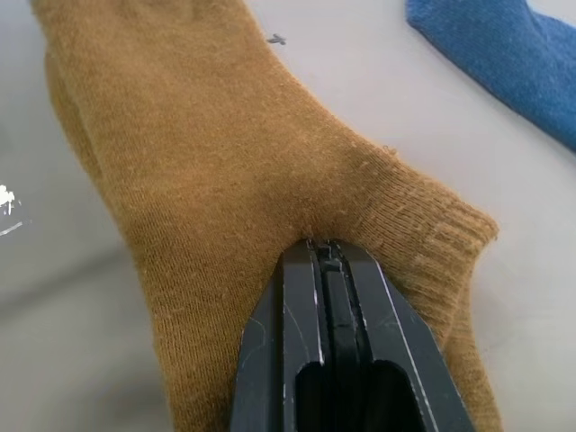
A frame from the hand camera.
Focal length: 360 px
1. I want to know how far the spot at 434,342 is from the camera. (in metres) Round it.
0.06
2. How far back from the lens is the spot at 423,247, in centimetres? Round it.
9
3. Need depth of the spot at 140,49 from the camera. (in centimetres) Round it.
11
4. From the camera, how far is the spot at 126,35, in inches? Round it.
4
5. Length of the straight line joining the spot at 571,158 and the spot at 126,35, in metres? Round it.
0.17
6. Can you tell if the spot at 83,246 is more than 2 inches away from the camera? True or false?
True
